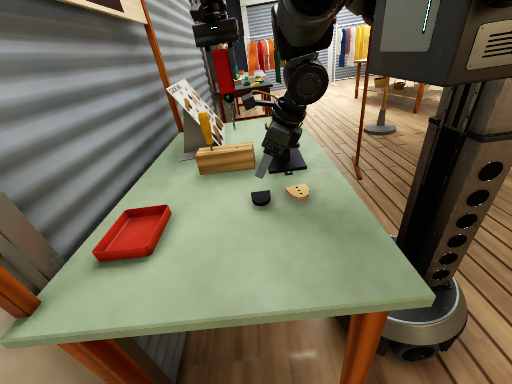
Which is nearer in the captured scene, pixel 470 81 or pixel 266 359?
pixel 470 81

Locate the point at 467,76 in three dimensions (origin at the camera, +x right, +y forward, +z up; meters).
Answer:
(0.409, 0.427, 0.223)

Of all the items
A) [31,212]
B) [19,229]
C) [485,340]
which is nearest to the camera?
[19,229]

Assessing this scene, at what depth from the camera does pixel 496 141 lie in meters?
0.573

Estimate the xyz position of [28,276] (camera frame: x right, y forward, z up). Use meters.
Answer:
(-0.469, 0.455, -0.174)

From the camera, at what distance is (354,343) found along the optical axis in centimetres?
46.5

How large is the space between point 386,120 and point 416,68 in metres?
3.470

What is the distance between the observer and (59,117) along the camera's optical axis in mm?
572

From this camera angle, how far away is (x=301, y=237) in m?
0.448

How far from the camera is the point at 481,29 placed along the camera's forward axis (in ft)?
1.268

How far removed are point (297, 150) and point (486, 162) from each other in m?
0.522

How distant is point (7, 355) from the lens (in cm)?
41.0

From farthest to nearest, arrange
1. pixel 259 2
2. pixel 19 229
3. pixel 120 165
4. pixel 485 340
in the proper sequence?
pixel 259 2
pixel 485 340
pixel 120 165
pixel 19 229

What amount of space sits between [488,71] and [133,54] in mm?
1176

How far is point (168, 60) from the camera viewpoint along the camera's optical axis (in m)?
1.398

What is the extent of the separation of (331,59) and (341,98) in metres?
2.768

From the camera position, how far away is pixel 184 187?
2.291 ft

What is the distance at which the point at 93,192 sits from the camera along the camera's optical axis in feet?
2.134

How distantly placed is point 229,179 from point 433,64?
560 millimetres

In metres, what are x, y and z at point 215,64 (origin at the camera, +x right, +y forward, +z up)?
(-0.109, 0.591, 0.342)

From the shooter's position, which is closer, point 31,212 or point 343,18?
point 31,212

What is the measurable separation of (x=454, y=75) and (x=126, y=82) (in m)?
1.034

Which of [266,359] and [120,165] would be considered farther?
[266,359]
